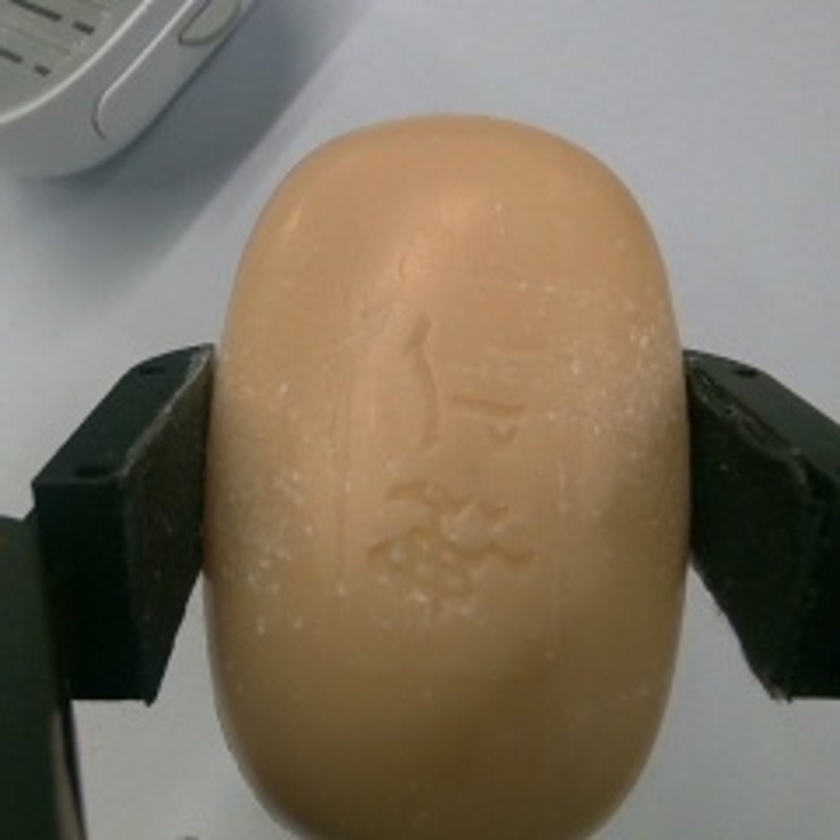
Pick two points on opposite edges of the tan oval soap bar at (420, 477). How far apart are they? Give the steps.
True size: about 5.7 cm
Opposite edges: (208, 477), (687, 477)
Apparent size = 687 - 208 = 479 px
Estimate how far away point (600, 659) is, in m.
0.08
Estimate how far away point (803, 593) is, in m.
0.07
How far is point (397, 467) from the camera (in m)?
0.08
